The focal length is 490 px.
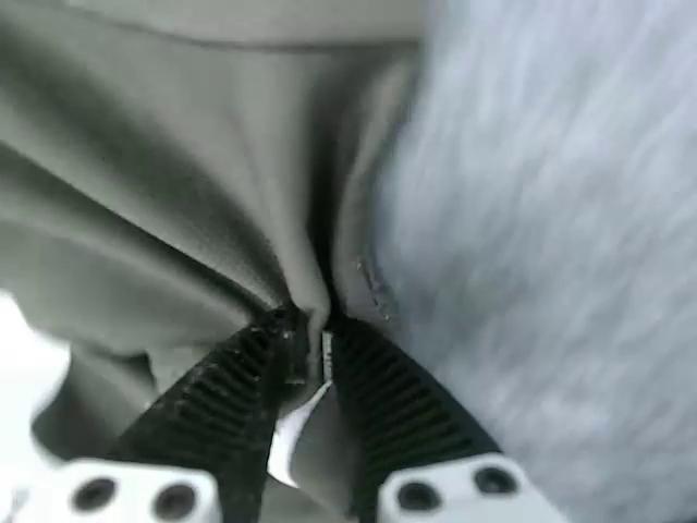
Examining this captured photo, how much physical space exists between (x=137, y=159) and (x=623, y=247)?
110mm

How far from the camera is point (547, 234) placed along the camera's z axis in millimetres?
105

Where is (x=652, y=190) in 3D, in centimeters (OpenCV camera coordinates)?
(6.0, -1.2, 9.6)

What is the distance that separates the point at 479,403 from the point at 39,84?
5.30 inches

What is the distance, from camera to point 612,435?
13.8cm

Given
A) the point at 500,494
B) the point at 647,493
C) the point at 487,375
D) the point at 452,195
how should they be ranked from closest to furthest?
the point at 500,494 < the point at 452,195 < the point at 487,375 < the point at 647,493

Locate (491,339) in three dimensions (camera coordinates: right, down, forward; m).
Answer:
(0.037, 0.021, 0.124)

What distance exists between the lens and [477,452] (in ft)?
0.278

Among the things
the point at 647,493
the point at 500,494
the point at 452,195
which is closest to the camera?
the point at 500,494

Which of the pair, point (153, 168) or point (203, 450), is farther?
point (153, 168)

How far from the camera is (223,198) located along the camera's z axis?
122 mm

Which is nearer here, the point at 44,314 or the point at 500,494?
the point at 500,494

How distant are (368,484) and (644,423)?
9.3 cm

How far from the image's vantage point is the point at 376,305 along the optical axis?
0.127 m

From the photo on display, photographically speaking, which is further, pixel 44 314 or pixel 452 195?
pixel 44 314

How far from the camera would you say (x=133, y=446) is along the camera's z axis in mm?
84

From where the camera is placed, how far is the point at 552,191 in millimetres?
99

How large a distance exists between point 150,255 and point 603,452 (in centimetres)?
13.9

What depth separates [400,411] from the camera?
0.095 meters

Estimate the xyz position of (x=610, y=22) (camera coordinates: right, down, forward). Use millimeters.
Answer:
(44, -38, 81)

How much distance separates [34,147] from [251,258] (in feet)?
0.182

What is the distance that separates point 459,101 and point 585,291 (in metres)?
0.053

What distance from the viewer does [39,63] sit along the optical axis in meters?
0.108
